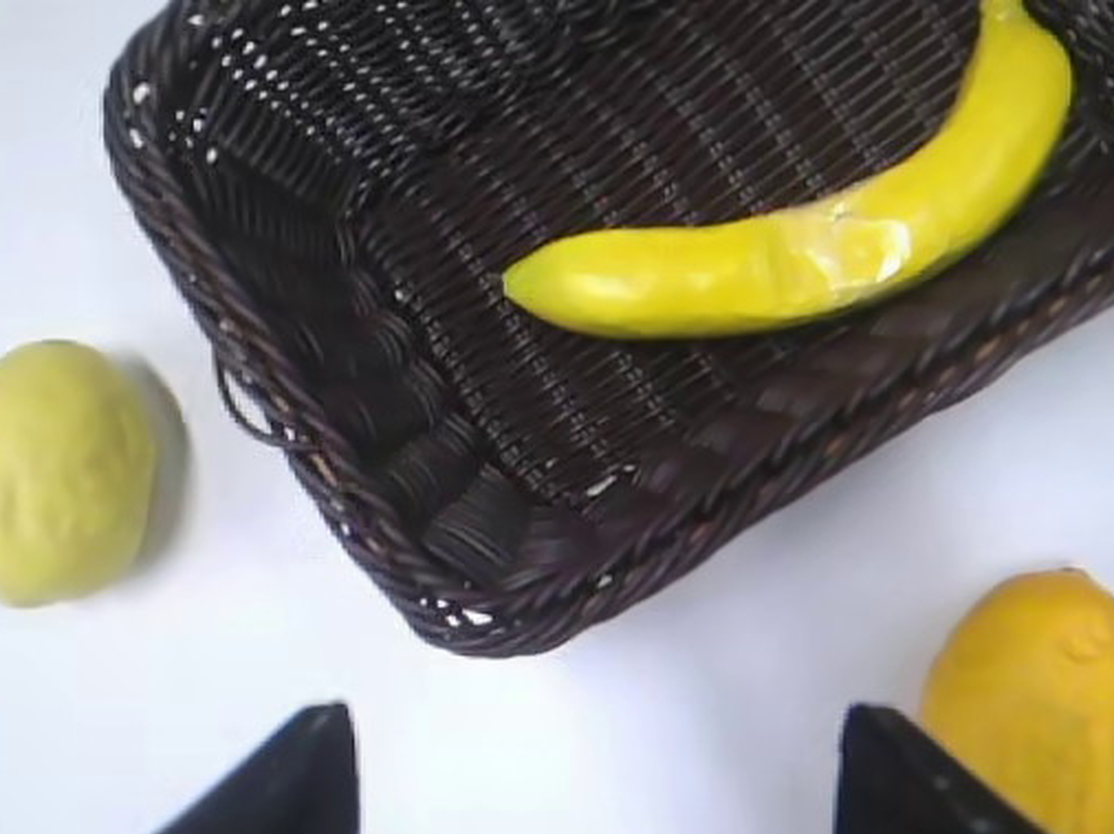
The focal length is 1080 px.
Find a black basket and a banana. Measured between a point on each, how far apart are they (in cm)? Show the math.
Black basket: pixel (373, 417), depth ≈ 31.1 cm
Banana: pixel (815, 234), depth ≈ 31.6 cm
Gap across the image ≈ 13.9 cm
Depth gap = 31.6 − 31.1 = 0.5 cm
Total distance = √(gap across the image² + depth gap²) = √(13.9² + 0.5²) = 13.9 cm
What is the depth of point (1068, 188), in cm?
32.8
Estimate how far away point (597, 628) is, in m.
0.368
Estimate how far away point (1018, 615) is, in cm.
32.0
